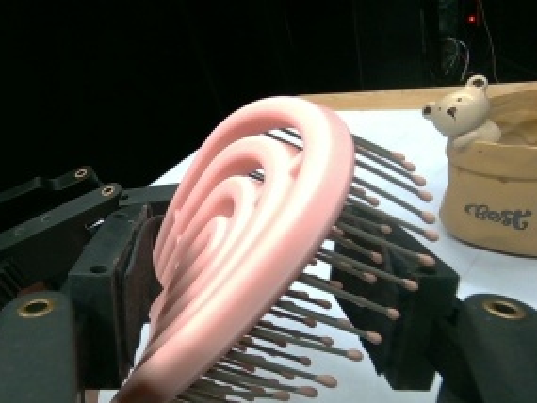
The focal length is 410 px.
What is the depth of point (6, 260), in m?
0.135
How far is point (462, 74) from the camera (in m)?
1.663
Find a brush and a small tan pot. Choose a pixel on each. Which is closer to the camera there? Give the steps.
Brush: pixel (287, 183), depth ≈ 7.0 cm
Small tan pot: pixel (528, 189), depth ≈ 21.4 cm
Depths: 7.0 < 21.4
Closer to the camera: brush
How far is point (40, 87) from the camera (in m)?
1.061
